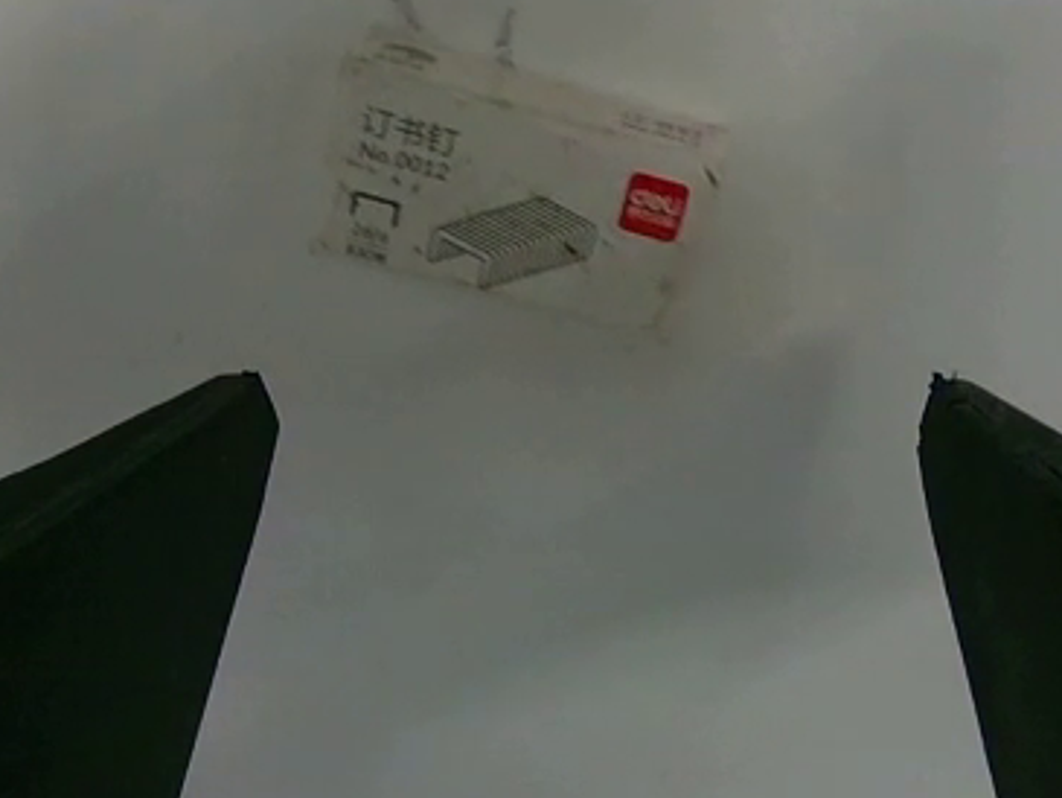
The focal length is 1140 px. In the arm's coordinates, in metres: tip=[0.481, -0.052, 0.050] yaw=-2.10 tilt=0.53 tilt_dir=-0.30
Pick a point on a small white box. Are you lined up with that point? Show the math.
Small white box: pixel (525, 184)
Spot straight below the gripper: (605, 349)
Offset right in the picture ≈ -0.011 m
Offset up in the picture ≈ 0.025 m
Picture right, in the arm's axes = (cos(yaw), sin(yaw)) = (cos(-2.10), sin(-2.10)) = (-0.505, -0.863)
Picture up, in the arm's axes = (-sin(yaw), cos(yaw)) = (0.863, -0.505)
Move = offset right · picture right + offset up · picture up = -0.011 · (-0.505, -0.863) + 0.025 · (0.863, -0.505) = (0.027, -0.003) m
Goal = tip + move = (0.481, -0.052) + (0.027, -0.003) = (0.508, -0.055) m
Distance to move = √(0.027² + (-0.003)²) = 0.027 m
Lined up (within 0.02 m)? 0.027 ≥ 0.02, so no
